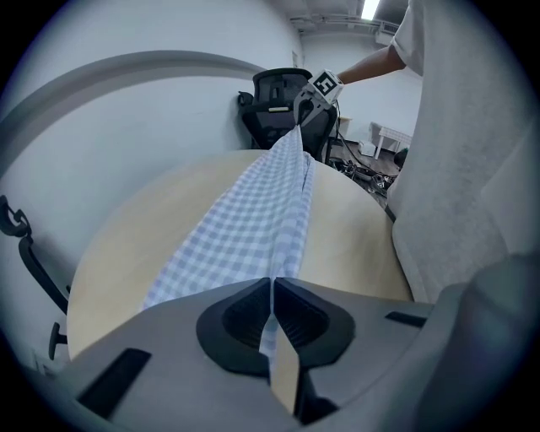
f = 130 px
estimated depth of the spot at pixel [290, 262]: 18 centimetres
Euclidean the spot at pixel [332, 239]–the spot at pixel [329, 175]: 22 centimetres
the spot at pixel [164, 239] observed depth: 23 centimetres
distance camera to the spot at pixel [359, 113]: 235 centimetres
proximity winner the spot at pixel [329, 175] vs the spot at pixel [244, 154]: the spot at pixel [329, 175]
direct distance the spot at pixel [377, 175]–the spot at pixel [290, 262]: 205 centimetres
